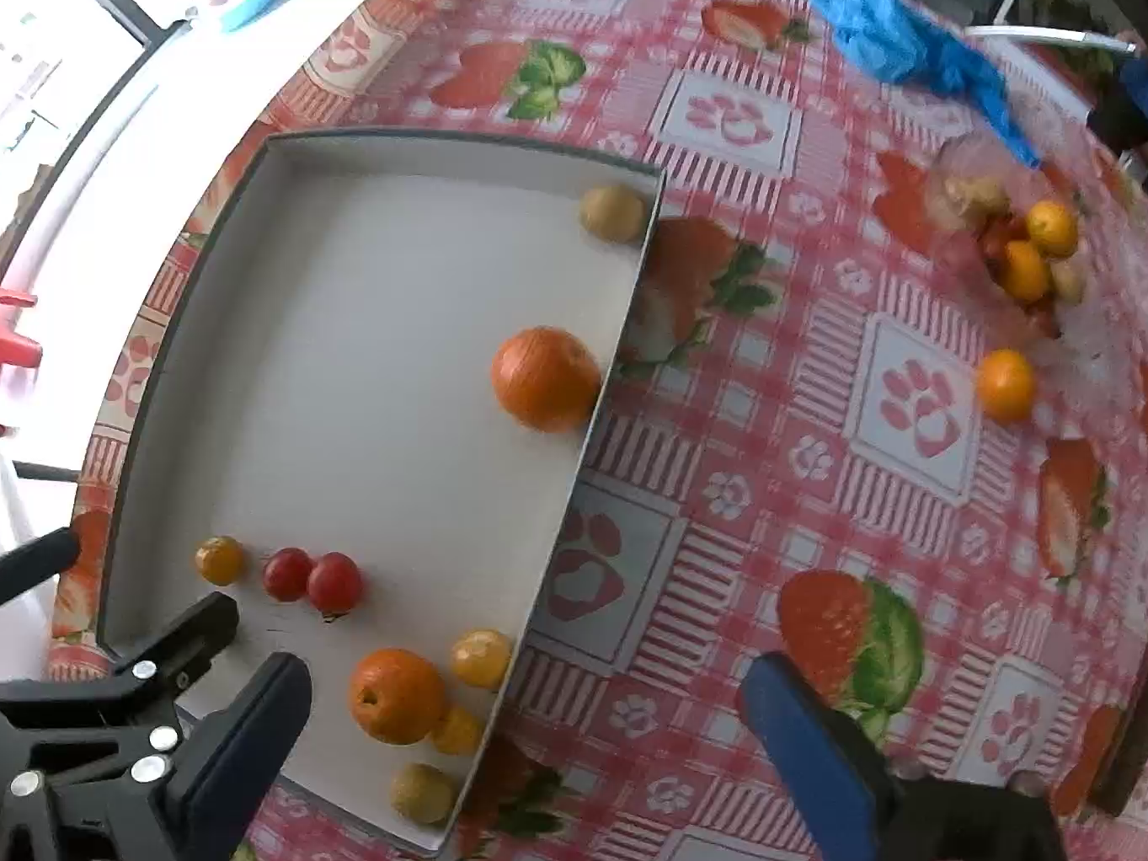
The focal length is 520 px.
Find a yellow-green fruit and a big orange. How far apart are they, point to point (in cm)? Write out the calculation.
Yellow-green fruit: at (611, 211), depth ≈ 19.2 cm
Big orange: at (545, 377), depth ≈ 18.0 cm
Offset across the image ≈ 8.5 cm
Depth offset = 19.2 − 18.0 = 1.2 cm
Straight-line distance = √(offset across the image² + depth offset²) = √(8.5² + 1.2²) = 8.6 cm
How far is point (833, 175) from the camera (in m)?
0.198
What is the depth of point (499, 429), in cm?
21.3
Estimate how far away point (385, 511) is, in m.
0.218
